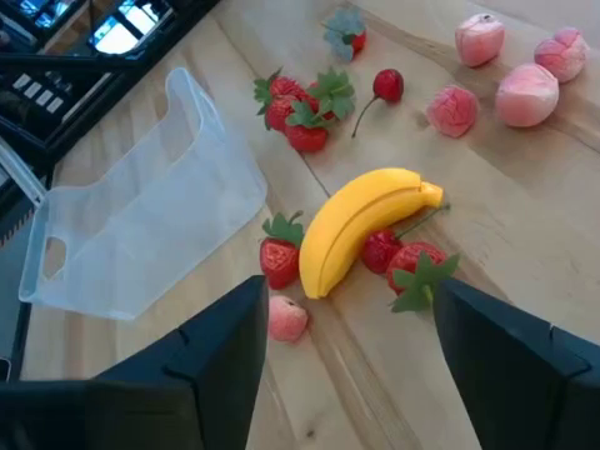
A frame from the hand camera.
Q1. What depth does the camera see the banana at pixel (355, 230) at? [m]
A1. 0.229 meters

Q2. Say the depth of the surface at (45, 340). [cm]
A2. 43.2 centimeters

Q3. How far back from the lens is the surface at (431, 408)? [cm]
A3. 18.3 centimeters

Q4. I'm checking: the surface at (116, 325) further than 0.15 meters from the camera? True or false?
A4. True

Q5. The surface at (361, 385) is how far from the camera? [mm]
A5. 208 millimeters

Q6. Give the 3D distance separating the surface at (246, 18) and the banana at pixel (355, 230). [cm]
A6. 42.7 centimeters

